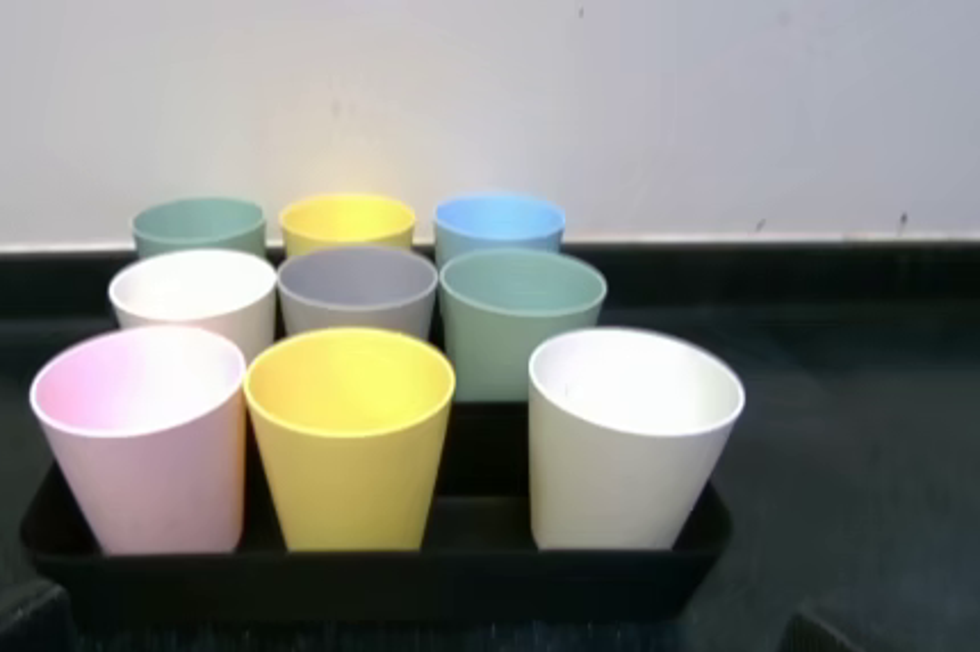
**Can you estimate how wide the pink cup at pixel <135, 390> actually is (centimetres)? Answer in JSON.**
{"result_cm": 6.3}

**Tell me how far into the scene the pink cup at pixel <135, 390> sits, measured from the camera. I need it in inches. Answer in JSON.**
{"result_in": 11.4}

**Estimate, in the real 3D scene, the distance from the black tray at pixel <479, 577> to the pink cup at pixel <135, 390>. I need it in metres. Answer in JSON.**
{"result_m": 0.150}

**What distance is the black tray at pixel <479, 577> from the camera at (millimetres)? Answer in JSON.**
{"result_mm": 265}

